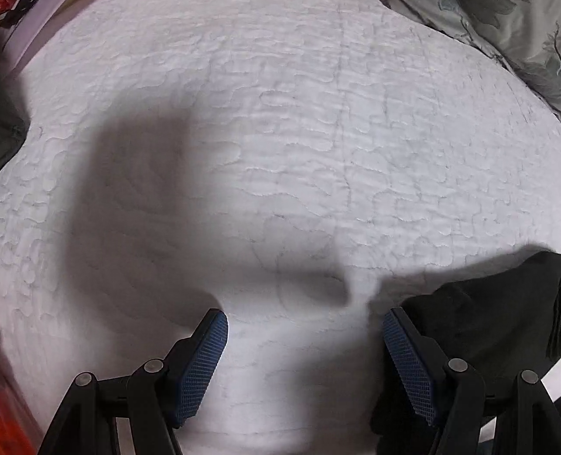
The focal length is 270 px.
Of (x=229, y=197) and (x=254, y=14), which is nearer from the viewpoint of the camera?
(x=229, y=197)

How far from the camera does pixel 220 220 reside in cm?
13.6

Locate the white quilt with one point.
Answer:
(283, 127)

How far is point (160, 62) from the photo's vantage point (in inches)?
6.14

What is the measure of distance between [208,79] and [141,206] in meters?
0.093

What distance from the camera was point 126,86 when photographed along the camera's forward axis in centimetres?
15.1

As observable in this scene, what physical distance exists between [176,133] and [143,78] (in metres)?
0.061

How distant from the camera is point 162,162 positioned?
5.67 inches

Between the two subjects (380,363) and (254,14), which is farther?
(254,14)

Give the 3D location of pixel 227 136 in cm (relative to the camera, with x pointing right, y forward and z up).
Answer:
(-3.1, 14.7, 5.3)

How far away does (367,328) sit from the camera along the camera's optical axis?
132mm

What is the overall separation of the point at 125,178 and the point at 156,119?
4.1cm

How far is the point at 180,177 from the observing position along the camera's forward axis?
0.142 metres

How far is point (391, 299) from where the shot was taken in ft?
0.453

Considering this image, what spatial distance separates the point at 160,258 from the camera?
13.3 cm

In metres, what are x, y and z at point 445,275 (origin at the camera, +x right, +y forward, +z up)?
(0.107, 0.151, -0.031)
